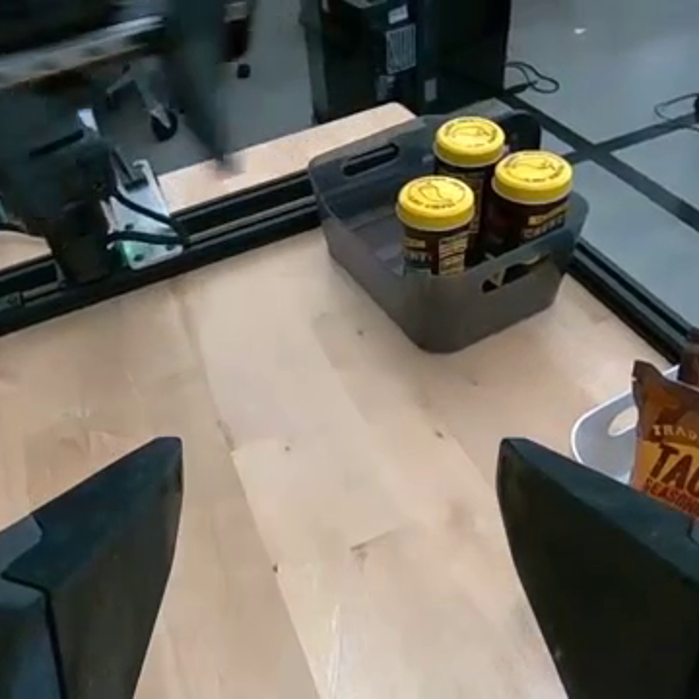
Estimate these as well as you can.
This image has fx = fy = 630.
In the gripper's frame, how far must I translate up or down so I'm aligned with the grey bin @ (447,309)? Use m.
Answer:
0.069 m down
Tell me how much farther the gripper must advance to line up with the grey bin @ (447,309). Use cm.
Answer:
31.9 cm
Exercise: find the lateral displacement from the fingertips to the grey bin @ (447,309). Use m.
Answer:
0.104 m to the right
